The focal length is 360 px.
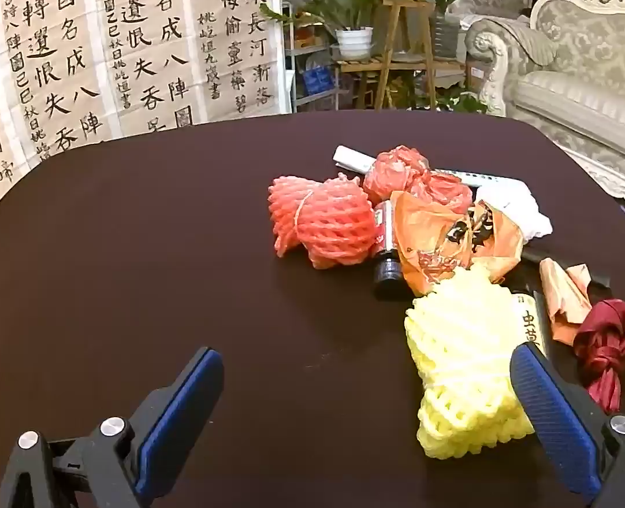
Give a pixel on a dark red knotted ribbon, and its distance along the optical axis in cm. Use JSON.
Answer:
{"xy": [607, 349], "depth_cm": 13.0}

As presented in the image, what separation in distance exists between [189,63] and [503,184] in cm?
105.2

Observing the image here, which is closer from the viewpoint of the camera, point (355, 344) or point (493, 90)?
point (355, 344)

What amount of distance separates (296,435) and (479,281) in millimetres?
106

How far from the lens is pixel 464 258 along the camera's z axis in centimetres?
16.8

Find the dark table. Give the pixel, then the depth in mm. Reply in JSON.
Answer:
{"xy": [130, 269], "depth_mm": 234}

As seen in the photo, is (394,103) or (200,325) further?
(394,103)

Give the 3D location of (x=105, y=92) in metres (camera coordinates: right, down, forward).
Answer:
(-0.640, -0.470, 0.853)

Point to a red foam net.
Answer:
(318,222)

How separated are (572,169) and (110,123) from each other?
1.14 metres

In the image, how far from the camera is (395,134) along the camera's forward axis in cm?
36.6

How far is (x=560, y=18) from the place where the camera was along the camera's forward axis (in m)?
1.40

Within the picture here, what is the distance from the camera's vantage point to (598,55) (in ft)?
4.23

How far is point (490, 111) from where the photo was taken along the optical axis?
151.8cm

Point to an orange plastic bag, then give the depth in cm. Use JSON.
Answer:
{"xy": [436, 240], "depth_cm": 17.2}

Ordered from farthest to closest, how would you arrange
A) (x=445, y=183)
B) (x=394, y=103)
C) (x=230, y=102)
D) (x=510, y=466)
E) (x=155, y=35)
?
(x=394, y=103) → (x=230, y=102) → (x=155, y=35) → (x=445, y=183) → (x=510, y=466)

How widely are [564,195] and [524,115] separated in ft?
4.97

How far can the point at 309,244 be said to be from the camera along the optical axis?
0.645 ft

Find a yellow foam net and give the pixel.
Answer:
(462, 361)

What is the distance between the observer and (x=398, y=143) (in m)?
0.35

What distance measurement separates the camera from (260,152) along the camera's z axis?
0.35 meters

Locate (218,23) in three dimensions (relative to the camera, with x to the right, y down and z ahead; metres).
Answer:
(-0.332, -0.736, 0.946)
